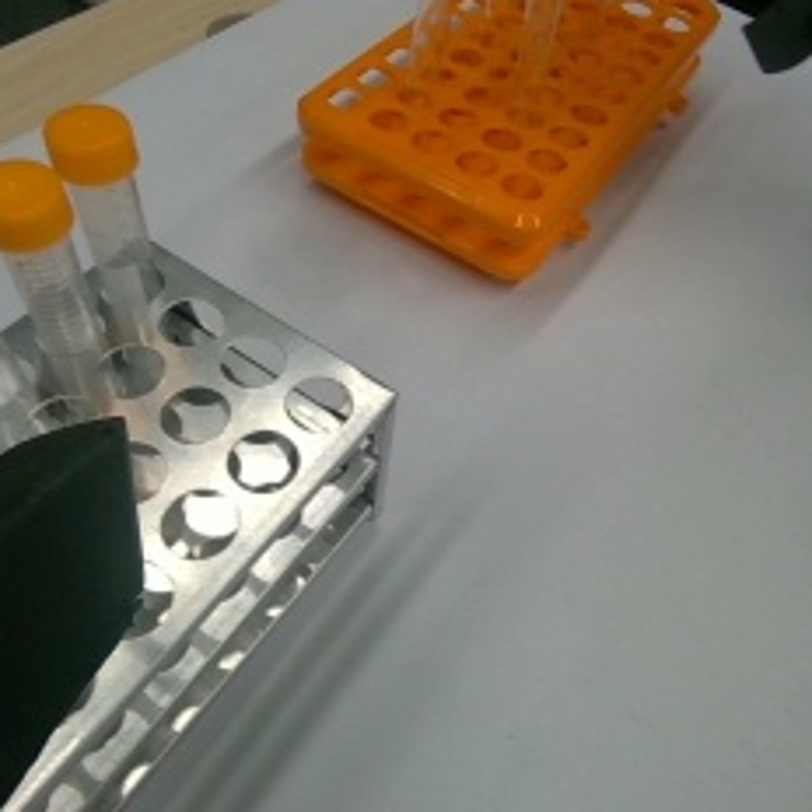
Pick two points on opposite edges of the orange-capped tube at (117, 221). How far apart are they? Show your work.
True size ≈ 6.3 cm
Edge pixels: (79, 107), (153, 330)
Size in the image = √((153 - 79)² + (330 - 107)²) = 235 px
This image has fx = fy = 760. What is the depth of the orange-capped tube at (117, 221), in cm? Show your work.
Depth = focal length · true size / size in the image = 760 · 6.3 / 235 = 20.4 cm
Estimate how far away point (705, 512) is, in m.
0.296
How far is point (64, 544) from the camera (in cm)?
7.3
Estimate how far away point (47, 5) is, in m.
1.569
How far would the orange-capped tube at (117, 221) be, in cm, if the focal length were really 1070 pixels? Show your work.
Depth = focal length · true size / size in the image = 1070 · 6.3 / 235 = 28.7 cm
